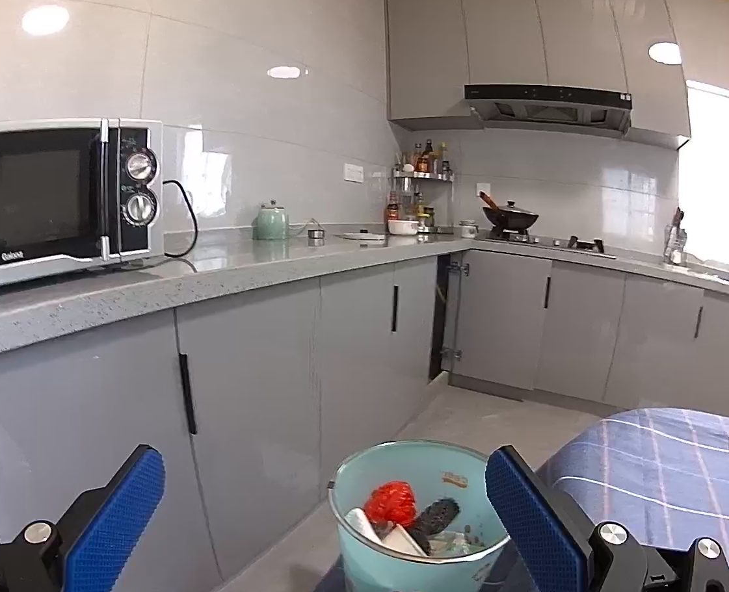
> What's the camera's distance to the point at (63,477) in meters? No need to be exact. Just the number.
0.4
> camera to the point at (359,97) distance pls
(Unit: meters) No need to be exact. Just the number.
2.0
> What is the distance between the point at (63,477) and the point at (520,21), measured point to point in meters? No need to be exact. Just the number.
2.7
